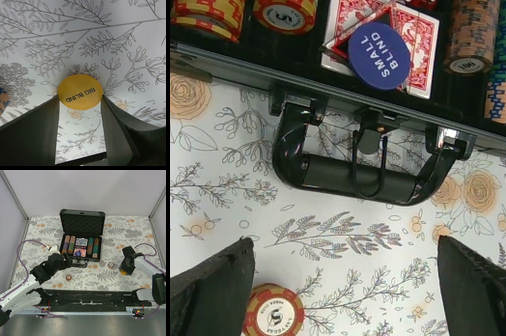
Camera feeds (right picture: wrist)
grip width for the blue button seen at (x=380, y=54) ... 4.8 cm
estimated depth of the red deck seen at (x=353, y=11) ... 26.7 cm
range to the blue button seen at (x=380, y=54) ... 25.8 cm
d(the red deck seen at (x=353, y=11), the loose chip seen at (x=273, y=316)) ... 22.0 cm
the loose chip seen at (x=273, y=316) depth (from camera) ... 25.5 cm
